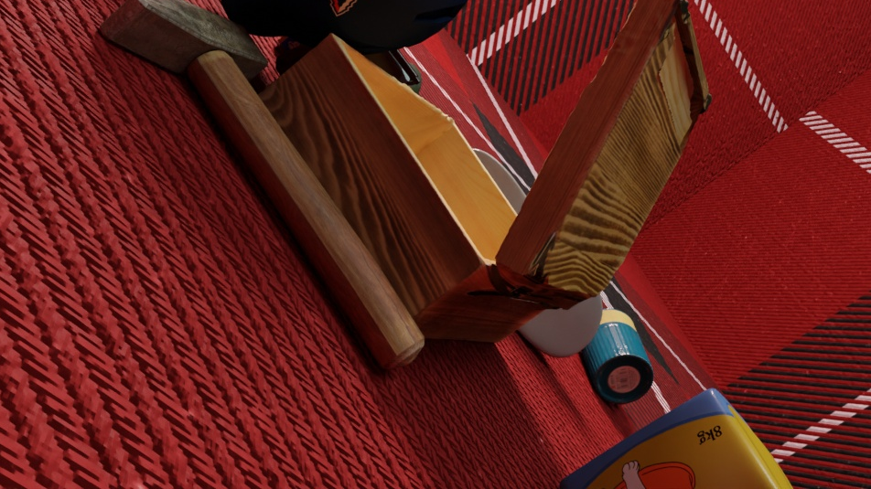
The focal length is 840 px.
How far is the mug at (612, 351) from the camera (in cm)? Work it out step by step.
Endpoints: (603, 309), (637, 399)
Actual size: about 13.0 cm
Size in the image = sqrt((637 - 603)^2 + (399 - 309)^2) = 96 px
Depth = focal length * actual size / size in the image = 840 * 13.0 / 96 = 113.8 cm
